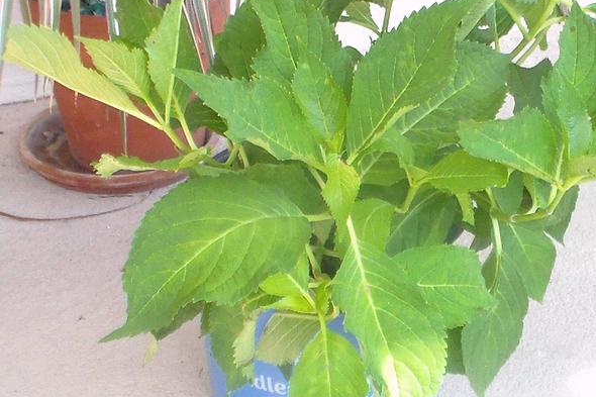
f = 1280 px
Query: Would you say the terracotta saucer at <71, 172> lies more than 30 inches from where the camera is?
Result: Yep
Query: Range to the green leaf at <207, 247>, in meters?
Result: About 0.806 meters
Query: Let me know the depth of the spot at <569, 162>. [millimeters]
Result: About 832 millimeters
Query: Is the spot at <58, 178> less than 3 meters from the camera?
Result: Yep
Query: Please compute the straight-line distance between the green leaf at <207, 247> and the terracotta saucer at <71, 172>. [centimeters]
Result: About 85.0 centimeters
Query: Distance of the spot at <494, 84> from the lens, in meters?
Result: About 0.867 meters
